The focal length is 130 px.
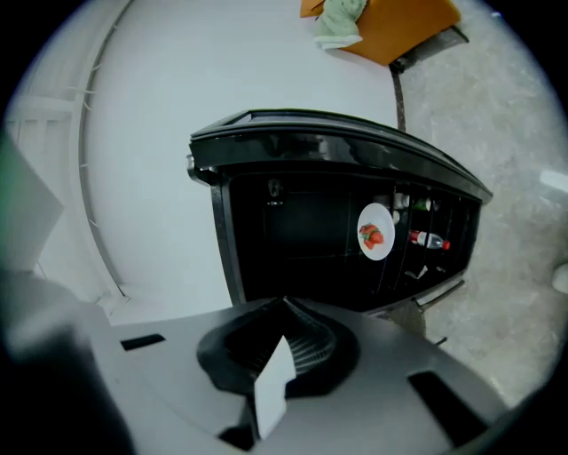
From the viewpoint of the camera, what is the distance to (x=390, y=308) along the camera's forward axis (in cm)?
28.4

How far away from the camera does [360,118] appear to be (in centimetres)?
36.6

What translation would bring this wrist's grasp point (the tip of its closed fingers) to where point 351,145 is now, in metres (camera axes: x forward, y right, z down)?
(0.033, 0.089, -0.155)

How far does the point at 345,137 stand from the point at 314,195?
36.5 cm

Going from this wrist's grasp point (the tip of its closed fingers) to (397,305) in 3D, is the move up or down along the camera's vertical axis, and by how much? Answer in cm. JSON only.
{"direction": "down", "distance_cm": 16.6}

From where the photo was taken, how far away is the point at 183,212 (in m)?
0.611

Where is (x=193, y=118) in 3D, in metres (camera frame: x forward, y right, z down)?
(0.514, -0.487, -0.589)

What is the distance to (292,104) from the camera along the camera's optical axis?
542 mm

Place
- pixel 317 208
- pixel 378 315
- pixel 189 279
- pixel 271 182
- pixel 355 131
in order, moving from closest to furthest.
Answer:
pixel 355 131 < pixel 271 182 < pixel 378 315 < pixel 317 208 < pixel 189 279

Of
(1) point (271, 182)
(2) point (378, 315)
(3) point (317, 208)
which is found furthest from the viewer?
(3) point (317, 208)

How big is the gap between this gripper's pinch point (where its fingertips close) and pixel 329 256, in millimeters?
491

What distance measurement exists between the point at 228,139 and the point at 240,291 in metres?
0.249

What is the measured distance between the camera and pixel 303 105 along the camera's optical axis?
547mm

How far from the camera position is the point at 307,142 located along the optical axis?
13.8cm

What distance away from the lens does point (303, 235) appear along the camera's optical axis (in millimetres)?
533

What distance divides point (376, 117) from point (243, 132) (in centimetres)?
94.0

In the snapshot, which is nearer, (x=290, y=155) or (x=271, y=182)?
(x=290, y=155)

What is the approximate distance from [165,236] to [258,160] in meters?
0.829

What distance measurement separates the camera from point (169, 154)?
541 millimetres

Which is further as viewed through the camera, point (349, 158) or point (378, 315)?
point (378, 315)

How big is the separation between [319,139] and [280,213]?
14.87 inches

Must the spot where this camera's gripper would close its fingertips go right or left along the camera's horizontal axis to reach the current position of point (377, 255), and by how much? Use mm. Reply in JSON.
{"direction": "right", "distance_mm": 247}

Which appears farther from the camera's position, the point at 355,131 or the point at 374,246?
the point at 374,246

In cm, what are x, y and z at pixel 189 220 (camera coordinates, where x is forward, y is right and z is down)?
(62.3, -50.5, -4.0)

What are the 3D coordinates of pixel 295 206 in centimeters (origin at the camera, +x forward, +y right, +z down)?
(50.2, 3.9, -8.3)

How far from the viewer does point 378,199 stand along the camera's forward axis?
46.8 cm

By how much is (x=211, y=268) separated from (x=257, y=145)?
73.6cm
